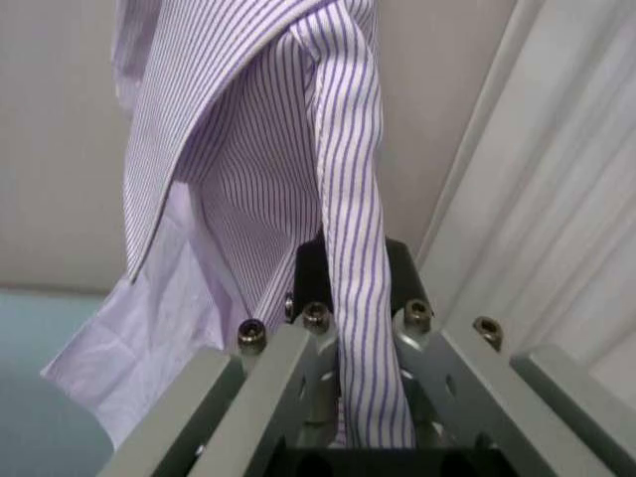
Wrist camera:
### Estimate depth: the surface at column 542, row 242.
approximately 42.5 cm

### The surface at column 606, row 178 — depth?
approximately 35.8 cm

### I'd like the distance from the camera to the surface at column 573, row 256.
approximately 38.8 cm

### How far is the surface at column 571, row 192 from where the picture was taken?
approximately 38.5 cm

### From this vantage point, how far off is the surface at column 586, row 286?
approximately 37.8 cm

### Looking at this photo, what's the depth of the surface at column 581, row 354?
approximately 38.9 cm

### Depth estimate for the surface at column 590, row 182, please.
approximately 36.8 cm

